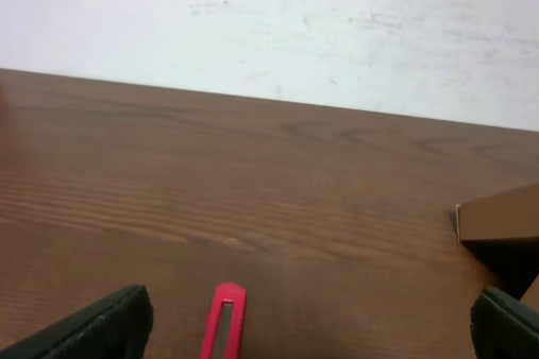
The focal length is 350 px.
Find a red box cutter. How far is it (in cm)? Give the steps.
Pixel: (219, 353)
Edges: (206, 326), (241, 332)
Apparent size = √((241 − 206)² + (332 − 326)²) = 36 px
Actual size ≈ 2.5 cm
Distance from the camera = focal length × actual size ÷ apparent size = 350 × 2.5 ÷ 36 = 24.3 cm
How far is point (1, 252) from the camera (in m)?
0.28
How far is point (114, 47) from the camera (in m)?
0.55
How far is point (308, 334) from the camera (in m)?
0.25
